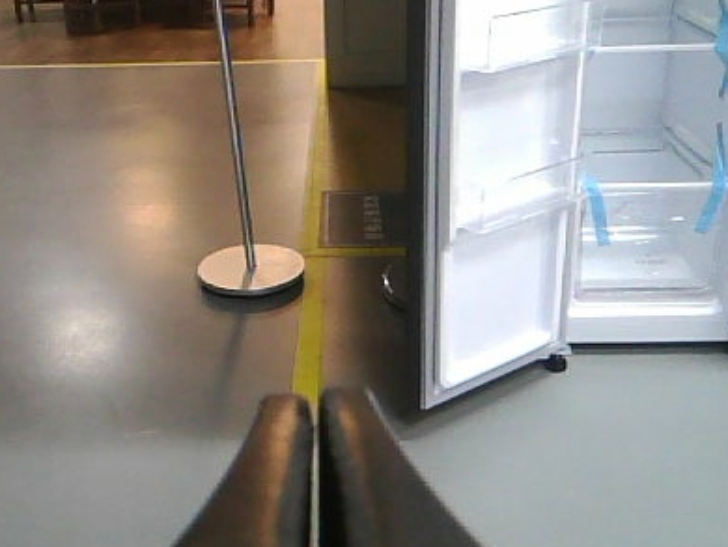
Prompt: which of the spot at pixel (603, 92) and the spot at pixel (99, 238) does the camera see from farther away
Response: The spot at pixel (99, 238) is deeper.

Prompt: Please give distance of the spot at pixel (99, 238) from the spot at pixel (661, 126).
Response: 5.0 feet or so.

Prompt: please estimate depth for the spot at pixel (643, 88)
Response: About 7.1 feet.

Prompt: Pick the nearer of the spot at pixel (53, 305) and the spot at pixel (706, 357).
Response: That would be the spot at pixel (706, 357).

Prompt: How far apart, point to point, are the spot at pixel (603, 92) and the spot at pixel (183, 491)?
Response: About 4.3 feet, straight-line.

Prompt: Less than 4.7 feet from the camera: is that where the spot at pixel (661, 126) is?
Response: no

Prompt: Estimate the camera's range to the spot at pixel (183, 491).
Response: Maybe 5.1 feet.

